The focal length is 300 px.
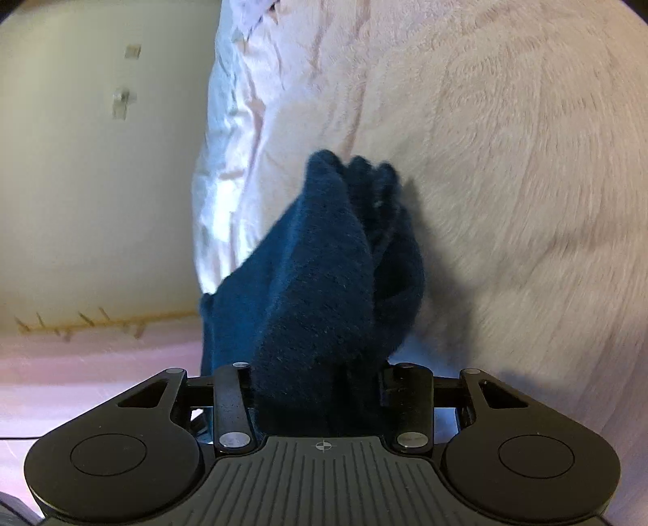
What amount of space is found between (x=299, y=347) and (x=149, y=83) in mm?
1866

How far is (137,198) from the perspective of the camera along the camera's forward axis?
131.2cm

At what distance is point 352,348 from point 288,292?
2.8 cm

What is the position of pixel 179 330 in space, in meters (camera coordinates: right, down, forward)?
(-0.742, 0.251, 1.380)

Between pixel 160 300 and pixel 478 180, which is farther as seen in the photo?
pixel 160 300

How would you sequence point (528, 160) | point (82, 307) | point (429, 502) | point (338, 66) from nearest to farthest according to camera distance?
1. point (429, 502)
2. point (528, 160)
3. point (338, 66)
4. point (82, 307)

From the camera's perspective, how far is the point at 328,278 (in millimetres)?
99

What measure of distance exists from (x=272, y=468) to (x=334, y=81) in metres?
0.32

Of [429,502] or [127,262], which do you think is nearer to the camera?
[429,502]

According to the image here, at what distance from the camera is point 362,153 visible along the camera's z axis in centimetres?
23.7

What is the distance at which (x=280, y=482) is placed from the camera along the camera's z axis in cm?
4.5

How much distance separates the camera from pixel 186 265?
60.05 inches

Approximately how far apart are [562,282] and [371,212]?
103mm

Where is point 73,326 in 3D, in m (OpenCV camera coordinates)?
(-1.394, 0.254, 1.207)

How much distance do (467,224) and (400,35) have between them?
6.67 inches

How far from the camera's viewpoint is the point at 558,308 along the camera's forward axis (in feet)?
0.38

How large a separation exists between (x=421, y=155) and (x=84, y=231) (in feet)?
5.46

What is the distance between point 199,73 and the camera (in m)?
1.32

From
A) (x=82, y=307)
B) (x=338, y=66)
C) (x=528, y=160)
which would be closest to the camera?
(x=528, y=160)

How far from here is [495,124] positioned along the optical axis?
13.4cm

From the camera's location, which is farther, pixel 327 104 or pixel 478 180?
pixel 327 104

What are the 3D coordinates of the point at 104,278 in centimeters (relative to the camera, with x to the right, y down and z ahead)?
(-118.1, -1.4, 128.6)

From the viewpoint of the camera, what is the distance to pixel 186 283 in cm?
154.6
